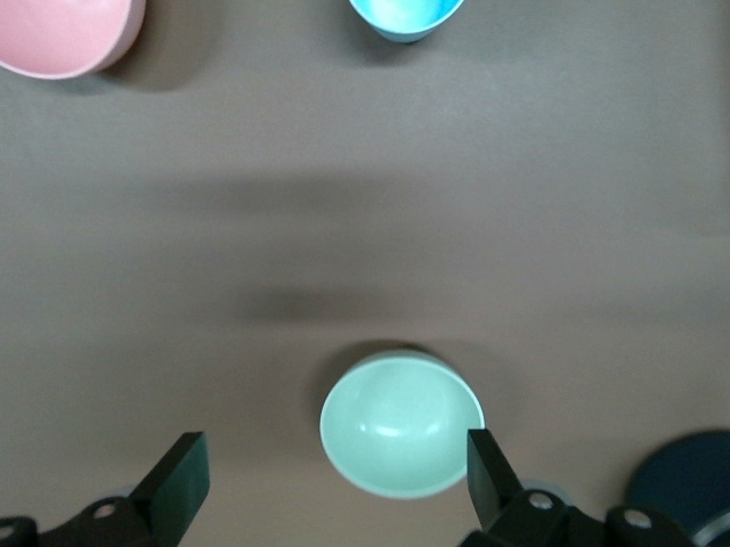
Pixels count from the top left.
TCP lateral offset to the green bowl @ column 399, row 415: right 43 mm
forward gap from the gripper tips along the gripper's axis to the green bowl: 235 mm
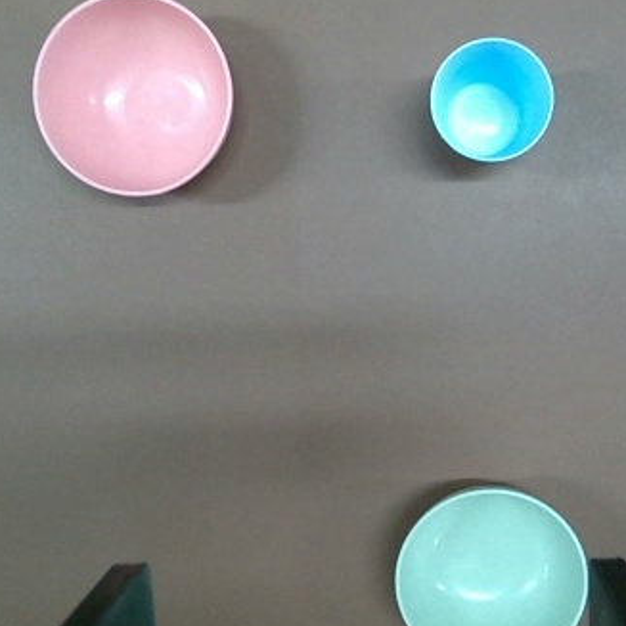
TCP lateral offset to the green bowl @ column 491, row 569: right 67 mm
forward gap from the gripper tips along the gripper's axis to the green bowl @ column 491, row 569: 381 mm
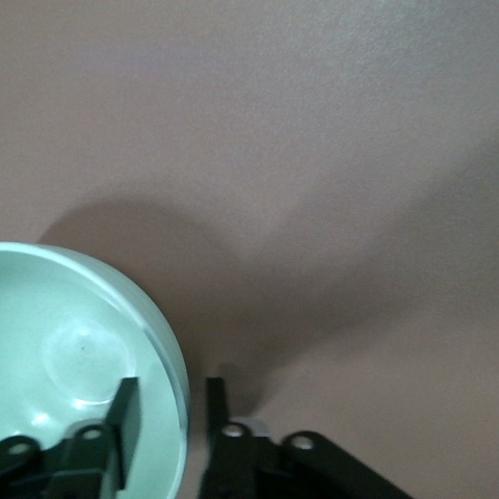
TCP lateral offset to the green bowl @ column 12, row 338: left 78 mm
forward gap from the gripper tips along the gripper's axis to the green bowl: 29 mm
